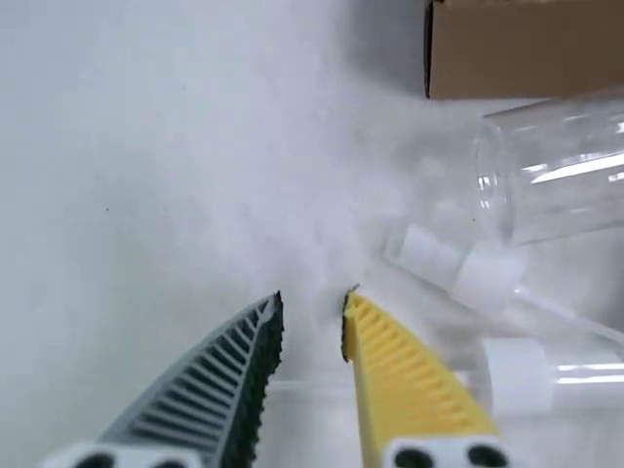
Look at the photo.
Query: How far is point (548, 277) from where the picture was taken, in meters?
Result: It's about 0.150 meters away.
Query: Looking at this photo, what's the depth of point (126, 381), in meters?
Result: Its depth is about 0.175 meters.
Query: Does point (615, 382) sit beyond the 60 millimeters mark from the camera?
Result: yes
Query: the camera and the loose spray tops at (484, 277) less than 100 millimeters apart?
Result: no
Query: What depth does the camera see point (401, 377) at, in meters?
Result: Roughly 0.104 meters.
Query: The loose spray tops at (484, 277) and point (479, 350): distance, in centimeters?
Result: Just about 2.5 centimeters.
